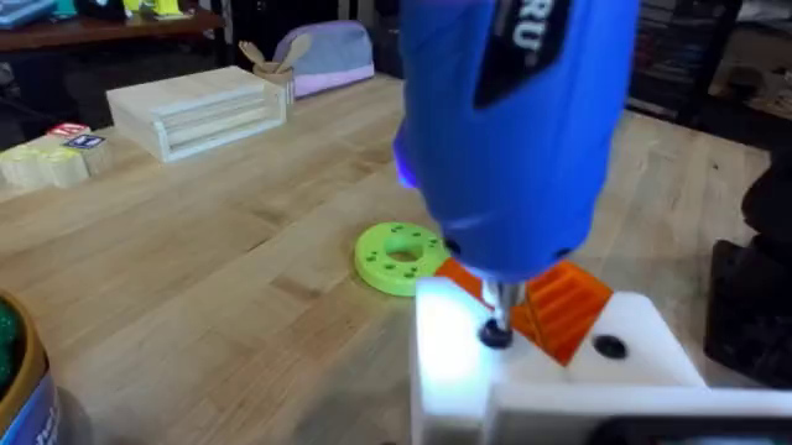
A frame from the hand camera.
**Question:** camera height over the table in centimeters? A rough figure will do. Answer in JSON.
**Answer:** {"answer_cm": 29}

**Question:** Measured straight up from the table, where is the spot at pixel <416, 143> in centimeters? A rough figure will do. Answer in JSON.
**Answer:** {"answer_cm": 24}

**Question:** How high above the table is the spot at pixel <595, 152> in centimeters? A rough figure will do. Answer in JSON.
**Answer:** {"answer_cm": 25}

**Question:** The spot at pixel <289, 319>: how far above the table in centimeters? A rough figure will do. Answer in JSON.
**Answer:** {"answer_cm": 0}

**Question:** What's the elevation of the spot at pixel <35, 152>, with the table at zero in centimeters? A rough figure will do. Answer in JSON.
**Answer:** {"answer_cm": 3}

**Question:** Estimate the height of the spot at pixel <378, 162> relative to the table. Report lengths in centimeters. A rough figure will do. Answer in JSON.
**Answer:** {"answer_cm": 0}

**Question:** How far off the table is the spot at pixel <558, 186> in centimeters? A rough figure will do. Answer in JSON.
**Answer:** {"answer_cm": 24}

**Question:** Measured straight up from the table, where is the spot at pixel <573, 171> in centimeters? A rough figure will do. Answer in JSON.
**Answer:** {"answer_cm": 25}

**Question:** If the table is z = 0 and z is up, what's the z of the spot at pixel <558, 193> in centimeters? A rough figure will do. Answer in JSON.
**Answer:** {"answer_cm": 24}

